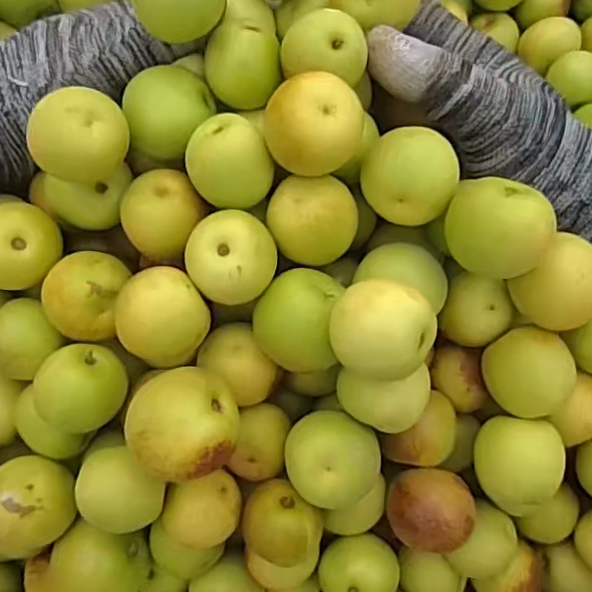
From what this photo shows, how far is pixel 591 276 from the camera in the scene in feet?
0.676

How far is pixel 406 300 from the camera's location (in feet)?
0.600

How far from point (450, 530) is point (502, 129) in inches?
5.93

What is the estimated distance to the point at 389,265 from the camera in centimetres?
21.8

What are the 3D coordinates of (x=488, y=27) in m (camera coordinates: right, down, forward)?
(0.115, -0.160, 0.349)

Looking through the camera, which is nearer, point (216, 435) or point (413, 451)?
point (216, 435)

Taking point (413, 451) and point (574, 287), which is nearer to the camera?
point (574, 287)

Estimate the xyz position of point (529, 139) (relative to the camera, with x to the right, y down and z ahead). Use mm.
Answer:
(86, -58, 217)

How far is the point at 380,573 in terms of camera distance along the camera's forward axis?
239 mm

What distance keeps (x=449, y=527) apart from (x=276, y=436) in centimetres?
7.4

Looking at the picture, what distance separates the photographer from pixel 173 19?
0.196 metres

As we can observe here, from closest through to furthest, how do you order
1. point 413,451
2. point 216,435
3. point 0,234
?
point 216,435
point 0,234
point 413,451

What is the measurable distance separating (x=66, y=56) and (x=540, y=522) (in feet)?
0.902

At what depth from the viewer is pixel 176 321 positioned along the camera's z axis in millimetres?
197

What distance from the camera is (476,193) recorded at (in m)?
0.193

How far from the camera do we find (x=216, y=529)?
220 millimetres

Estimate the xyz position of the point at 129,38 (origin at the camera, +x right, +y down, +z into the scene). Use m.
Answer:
(-0.061, -0.094, 0.215)

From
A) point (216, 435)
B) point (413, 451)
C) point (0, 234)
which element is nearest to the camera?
point (216, 435)

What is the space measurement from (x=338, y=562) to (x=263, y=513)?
0.045 metres

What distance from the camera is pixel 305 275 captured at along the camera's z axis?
8.38 inches

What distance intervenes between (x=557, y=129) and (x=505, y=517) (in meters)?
0.160

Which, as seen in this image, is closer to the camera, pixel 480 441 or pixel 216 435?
pixel 216 435

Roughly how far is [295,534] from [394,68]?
0.175 metres
